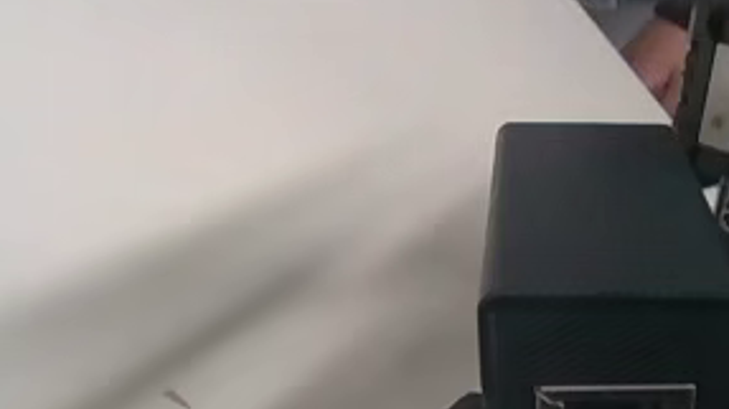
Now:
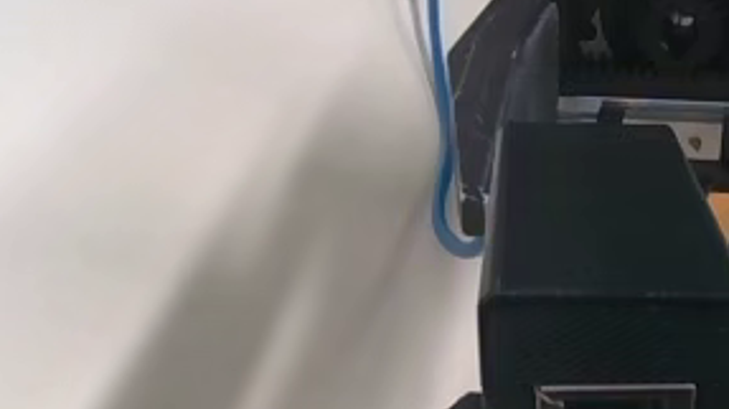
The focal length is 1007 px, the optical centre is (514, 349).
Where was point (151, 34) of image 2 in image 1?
[421, 137]
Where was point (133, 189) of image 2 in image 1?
[373, 261]
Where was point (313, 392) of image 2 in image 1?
out of view
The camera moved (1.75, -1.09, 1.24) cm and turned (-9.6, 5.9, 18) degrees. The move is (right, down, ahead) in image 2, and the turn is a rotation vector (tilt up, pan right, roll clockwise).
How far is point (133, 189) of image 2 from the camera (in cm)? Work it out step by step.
In image 1: (373, 261)
Lens distortion: small
Corrected for the turn = (373, 261) rotated by (9.6, -5.9, -18) degrees = (213, 153)
Disparity in x = 213 - 133 = 80 px
Pixels from centre = 213 - 514 = -301 px
Depth = (focal length × move right - pixels from centre × move ahead) / disparity = (1007 × 1.75 - (-301) × 1.24) / 80 = (1762.25 - (-373.24)) / 80 = 2135.49 / 80 = 26.7 cm
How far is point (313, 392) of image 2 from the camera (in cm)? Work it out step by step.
In image 1: out of view, so can't triangulate
Estimated depth ≈ 25.0 cm
